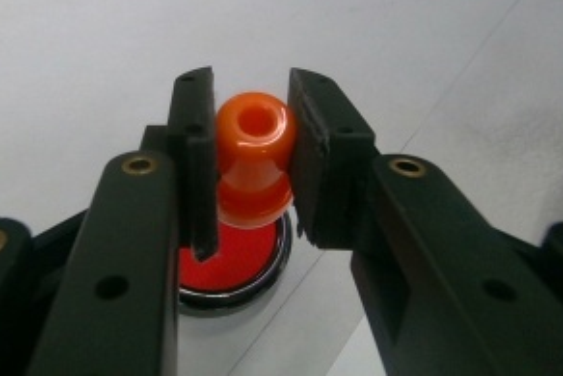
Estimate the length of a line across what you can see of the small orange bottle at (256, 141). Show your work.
Actual size ≈ 3.3 cm
Endpoints: (256, 93), (256, 226)
Size in pixels = 226 - 93 = 133 px
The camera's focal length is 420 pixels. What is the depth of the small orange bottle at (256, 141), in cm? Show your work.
Depth = focal length * actual size / size in pixels = 420 * 3.3 / 133 = 10.4 cm
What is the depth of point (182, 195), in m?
0.08
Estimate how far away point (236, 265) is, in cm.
16.0
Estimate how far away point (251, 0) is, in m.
0.29
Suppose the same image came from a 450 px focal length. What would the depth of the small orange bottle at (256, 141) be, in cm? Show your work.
Depth = focal length * actual size / size in pixels = 450 * 3.3 / 133 = 11.2 cm
